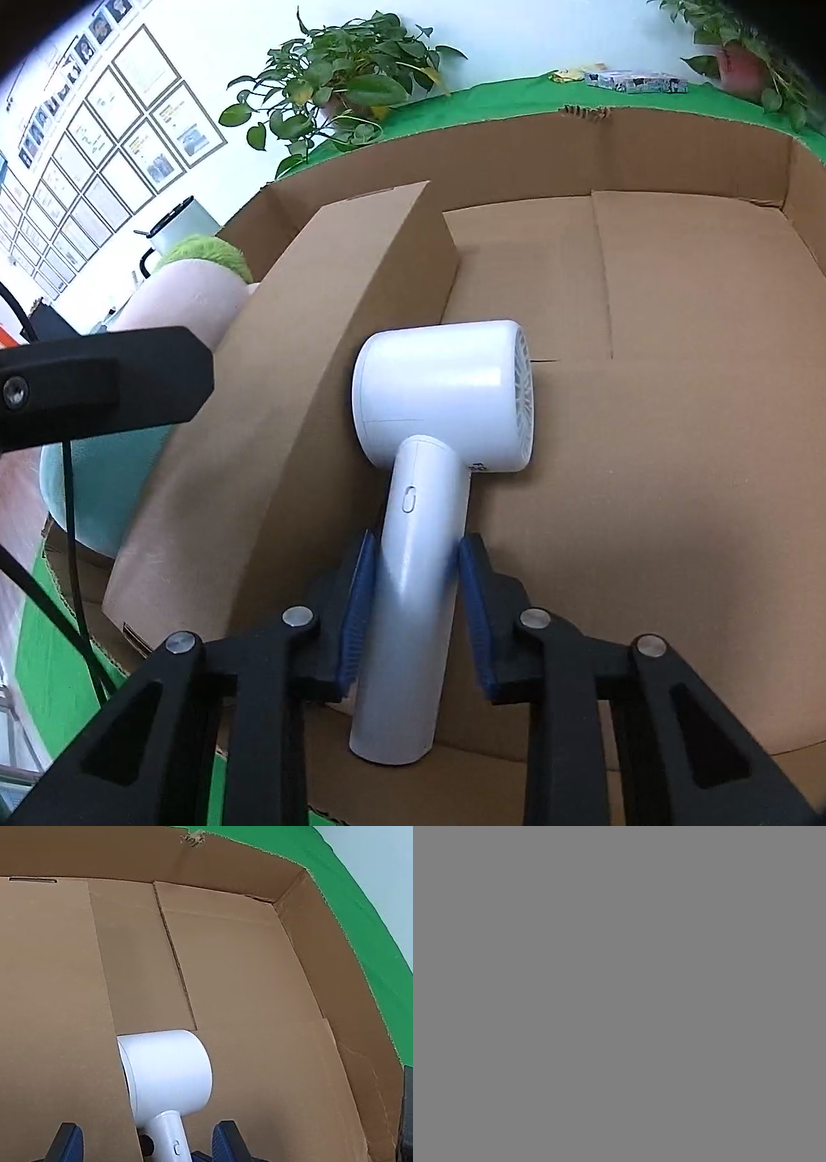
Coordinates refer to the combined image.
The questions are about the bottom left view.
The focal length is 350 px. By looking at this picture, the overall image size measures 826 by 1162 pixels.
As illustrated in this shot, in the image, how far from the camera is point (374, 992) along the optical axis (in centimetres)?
51.9

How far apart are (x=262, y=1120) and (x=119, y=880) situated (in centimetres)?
26.3

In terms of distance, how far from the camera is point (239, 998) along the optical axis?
0.332m

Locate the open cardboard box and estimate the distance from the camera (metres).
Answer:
(44,835), 0.258 metres

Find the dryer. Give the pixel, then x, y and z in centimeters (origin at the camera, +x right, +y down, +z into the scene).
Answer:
(167,1073), at (-2.2, 4.4, 19.2)

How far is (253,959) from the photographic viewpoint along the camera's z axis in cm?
37.1

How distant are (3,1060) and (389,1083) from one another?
13.15 inches

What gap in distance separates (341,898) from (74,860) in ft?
1.759

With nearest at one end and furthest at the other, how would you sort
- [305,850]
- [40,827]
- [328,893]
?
[40,827] → [328,893] → [305,850]

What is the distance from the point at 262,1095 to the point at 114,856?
0.253m

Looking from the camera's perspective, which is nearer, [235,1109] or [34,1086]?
[34,1086]

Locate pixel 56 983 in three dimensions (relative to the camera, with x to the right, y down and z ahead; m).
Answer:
(-0.079, -0.007, 0.175)

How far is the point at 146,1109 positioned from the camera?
7.19 inches

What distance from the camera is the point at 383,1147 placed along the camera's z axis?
1.014 ft

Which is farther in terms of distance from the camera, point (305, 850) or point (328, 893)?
point (305, 850)

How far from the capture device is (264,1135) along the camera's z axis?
10.56 inches

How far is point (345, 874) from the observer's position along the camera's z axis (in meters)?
0.783

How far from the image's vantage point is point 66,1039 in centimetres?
16.2

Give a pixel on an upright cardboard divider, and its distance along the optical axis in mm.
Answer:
(38,1076), 145 mm

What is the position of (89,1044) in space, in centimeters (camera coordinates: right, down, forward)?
(-5.8, 2.5, 16.7)
